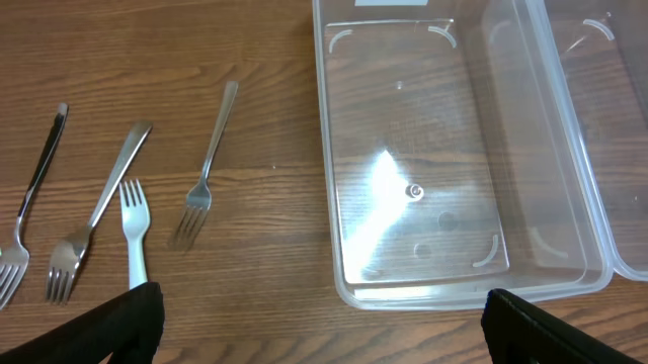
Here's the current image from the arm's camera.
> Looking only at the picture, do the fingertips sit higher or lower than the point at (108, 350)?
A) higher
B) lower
A
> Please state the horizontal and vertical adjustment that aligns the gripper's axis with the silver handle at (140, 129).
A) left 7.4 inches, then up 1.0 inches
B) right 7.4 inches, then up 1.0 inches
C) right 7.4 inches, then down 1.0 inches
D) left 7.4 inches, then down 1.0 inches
D
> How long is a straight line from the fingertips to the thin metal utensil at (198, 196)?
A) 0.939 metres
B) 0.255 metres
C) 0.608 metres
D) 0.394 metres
B
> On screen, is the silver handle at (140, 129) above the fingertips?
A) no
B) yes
B
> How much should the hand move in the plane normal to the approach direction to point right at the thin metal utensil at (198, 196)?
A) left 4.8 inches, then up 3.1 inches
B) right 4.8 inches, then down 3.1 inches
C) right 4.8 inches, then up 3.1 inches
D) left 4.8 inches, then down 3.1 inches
D
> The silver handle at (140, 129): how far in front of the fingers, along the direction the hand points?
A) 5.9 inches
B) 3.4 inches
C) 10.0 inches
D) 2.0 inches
C
